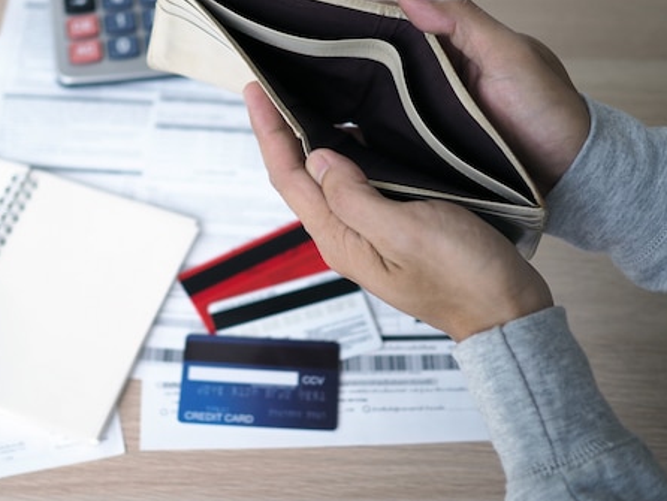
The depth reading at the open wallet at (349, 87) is 602 mm.
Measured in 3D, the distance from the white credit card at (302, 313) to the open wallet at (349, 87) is 129 mm.
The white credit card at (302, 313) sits 663 mm from the camera.
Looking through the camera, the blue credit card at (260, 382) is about 645 mm away.
